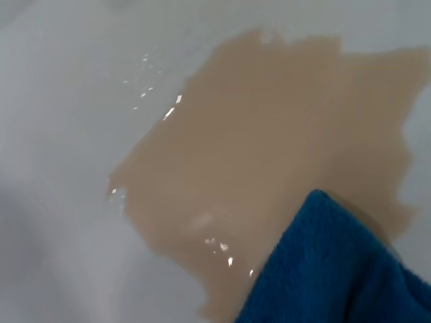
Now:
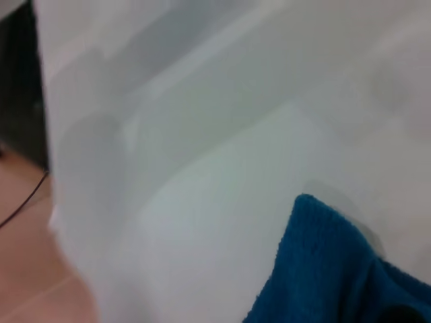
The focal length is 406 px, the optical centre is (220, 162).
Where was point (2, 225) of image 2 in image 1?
out of view
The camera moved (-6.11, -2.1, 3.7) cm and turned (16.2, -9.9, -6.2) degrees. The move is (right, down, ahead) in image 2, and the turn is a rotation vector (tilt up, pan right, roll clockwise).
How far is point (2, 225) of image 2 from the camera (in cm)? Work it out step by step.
Same point in image 1: out of view, so can't triangulate
Depth ≈ 98.5 cm
